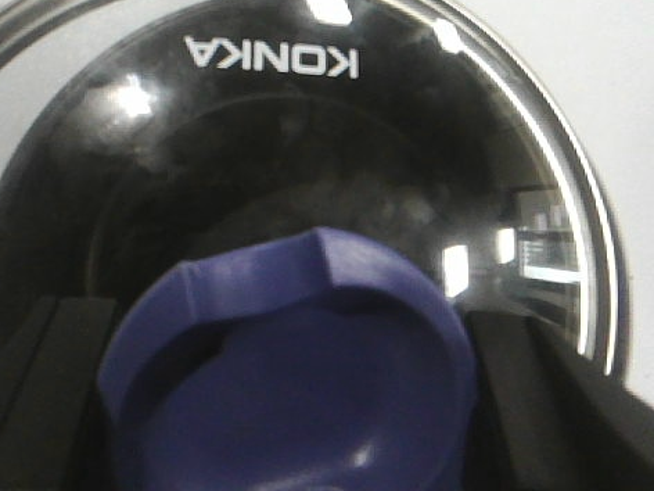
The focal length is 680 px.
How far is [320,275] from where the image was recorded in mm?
90

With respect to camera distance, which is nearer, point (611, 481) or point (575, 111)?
point (611, 481)

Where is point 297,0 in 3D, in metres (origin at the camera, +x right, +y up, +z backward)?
(-0.009, 0.072, -0.197)

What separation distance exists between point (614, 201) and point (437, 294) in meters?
0.210

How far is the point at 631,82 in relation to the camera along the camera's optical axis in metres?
0.278

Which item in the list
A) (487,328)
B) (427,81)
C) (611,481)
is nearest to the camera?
(611,481)

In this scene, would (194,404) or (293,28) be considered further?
(293,28)

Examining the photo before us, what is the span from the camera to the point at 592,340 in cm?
22.1

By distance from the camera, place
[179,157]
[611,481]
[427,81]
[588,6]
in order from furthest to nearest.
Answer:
1. [588,6]
2. [427,81]
3. [179,157]
4. [611,481]

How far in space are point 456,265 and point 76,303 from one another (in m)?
0.133

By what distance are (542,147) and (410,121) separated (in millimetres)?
42

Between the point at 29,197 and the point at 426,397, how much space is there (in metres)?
0.127

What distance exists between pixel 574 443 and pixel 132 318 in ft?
0.188

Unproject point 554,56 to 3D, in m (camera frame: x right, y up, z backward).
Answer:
(0.091, 0.076, -0.274)

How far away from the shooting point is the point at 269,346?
0.093 meters

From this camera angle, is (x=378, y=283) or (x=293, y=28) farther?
(x=293, y=28)

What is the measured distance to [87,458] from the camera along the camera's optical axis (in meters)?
0.085

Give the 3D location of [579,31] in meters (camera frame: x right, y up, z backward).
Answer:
(0.101, 0.086, -0.275)

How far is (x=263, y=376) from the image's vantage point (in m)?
0.095

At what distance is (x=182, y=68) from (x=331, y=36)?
0.045 m

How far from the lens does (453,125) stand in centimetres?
20.8

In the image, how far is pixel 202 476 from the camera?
0.314 ft

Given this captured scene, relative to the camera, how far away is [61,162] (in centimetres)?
17.9
